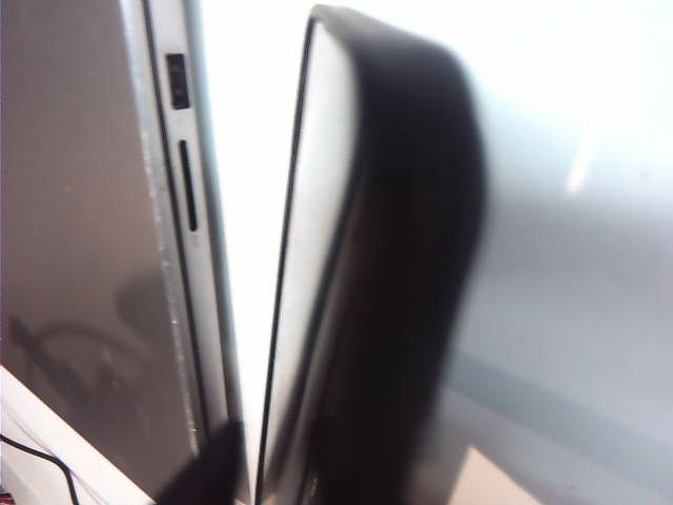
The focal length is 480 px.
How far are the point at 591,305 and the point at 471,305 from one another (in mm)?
22

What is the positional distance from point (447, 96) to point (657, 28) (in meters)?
0.033

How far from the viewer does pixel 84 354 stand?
0.215m

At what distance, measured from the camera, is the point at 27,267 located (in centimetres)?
22.6

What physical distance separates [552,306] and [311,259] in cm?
5.8

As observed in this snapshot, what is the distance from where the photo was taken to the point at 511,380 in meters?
0.095

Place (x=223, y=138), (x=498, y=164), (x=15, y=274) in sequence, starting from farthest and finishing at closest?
(x=15, y=274), (x=223, y=138), (x=498, y=164)

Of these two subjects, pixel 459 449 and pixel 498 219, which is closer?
pixel 498 219

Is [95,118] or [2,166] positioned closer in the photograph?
[95,118]

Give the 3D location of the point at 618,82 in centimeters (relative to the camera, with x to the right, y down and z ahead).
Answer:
(4.0, -2.4, 6.9)

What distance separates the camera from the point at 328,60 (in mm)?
100

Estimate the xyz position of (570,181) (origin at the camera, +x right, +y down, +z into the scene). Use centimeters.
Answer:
(3.7, -1.1, 7.7)

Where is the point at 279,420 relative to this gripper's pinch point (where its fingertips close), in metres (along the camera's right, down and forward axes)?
(-0.010, 0.014, 0.048)

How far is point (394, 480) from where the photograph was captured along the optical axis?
0.405ft

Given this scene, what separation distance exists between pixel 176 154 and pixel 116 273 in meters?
0.060

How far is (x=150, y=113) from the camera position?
128 millimetres

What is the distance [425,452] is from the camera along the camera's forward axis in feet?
0.381

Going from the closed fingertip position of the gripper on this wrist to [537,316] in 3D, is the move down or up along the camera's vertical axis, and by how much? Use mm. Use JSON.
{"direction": "up", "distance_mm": 25}

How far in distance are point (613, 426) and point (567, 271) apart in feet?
0.100

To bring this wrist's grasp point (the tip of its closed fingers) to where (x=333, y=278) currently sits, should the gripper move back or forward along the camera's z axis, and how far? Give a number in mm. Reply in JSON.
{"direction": "forward", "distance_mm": 22}

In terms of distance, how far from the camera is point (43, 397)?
0.279 metres

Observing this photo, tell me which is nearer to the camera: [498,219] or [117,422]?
[498,219]

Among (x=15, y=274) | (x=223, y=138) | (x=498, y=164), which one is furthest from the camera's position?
(x=15, y=274)

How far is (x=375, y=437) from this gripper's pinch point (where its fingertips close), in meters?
0.034

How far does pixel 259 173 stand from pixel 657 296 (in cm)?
9.3

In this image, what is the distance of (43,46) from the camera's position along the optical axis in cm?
15.3

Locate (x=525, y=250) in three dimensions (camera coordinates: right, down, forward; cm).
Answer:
(3.3, 0.0, 8.6)
